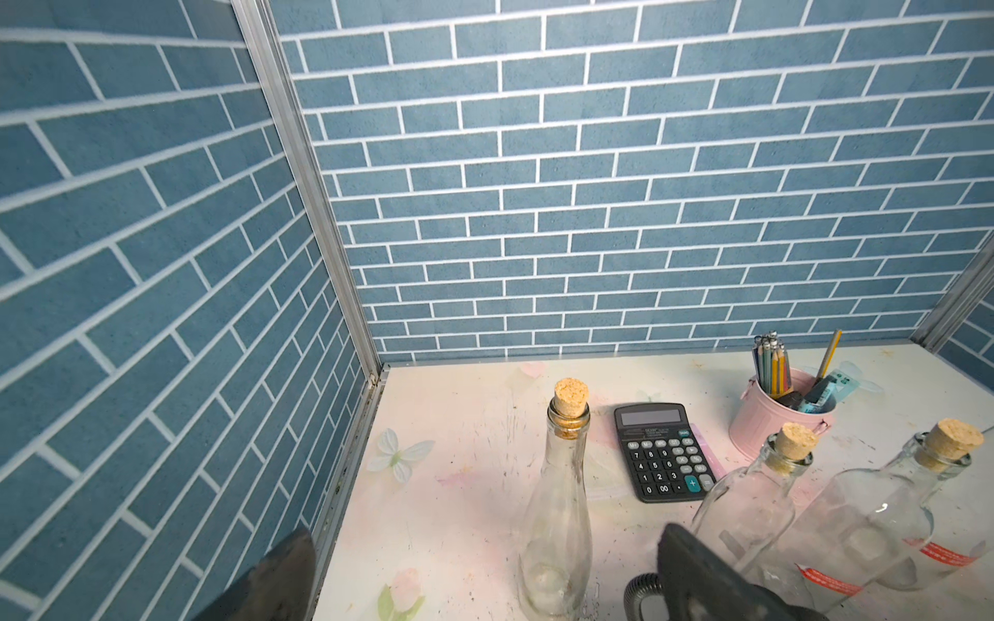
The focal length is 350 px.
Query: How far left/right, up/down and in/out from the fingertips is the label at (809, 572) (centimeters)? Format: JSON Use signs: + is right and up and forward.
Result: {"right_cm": 32.5, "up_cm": -26.8, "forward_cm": 14.6}
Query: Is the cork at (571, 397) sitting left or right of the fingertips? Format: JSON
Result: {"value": "right"}
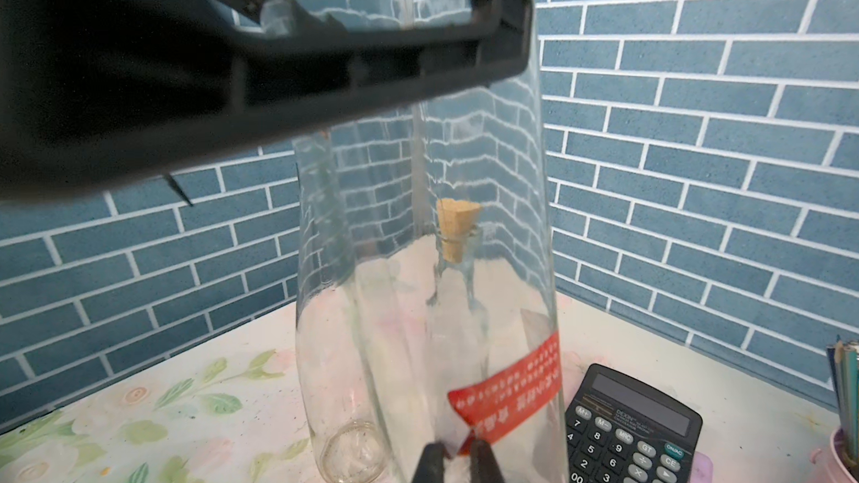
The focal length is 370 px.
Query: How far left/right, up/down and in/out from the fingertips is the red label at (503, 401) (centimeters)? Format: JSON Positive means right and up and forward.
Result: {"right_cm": 1.4, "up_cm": 1.0, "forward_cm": 0.7}
